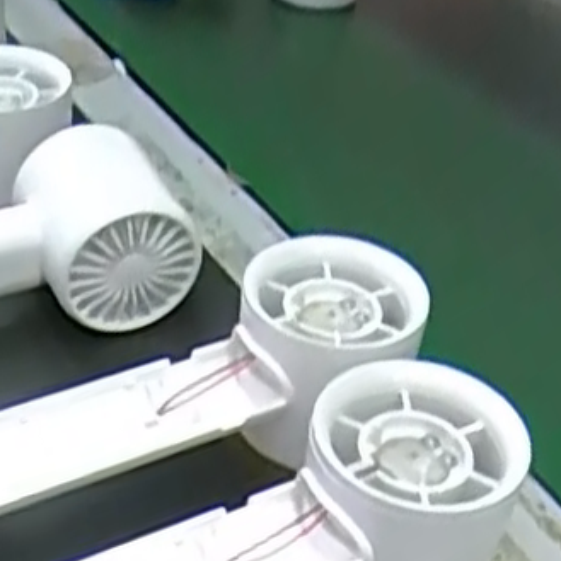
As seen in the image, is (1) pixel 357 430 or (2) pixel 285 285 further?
(2) pixel 285 285

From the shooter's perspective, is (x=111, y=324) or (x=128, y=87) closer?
(x=111, y=324)

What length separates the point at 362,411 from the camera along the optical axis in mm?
308

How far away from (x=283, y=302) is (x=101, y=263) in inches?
2.72

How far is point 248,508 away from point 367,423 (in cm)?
4.0

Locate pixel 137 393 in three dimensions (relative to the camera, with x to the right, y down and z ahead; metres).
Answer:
(-0.045, 0.035, 0.338)

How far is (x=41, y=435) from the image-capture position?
1.059 feet

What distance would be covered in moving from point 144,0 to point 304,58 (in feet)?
0.417

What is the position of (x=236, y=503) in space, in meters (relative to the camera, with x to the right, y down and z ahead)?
(-0.012, 0.061, 0.295)

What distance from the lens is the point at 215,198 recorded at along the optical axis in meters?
0.481

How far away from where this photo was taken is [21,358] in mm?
411

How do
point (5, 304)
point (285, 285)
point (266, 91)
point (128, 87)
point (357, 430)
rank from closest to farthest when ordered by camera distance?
point (357, 430)
point (285, 285)
point (5, 304)
point (128, 87)
point (266, 91)

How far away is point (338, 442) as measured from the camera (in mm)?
294

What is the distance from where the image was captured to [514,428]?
0.982ft

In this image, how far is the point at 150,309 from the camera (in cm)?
39.8

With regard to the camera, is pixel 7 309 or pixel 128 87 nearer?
pixel 7 309

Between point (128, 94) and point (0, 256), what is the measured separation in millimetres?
209

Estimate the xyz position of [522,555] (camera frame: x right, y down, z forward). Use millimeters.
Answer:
(73, 83, 332)

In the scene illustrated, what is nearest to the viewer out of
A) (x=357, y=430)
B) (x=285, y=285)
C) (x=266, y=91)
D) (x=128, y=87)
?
(x=357, y=430)

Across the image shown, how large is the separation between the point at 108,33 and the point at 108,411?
1.284 ft

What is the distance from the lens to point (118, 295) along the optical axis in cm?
38.5

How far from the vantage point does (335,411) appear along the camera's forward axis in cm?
30.2

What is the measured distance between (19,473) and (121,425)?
35 millimetres
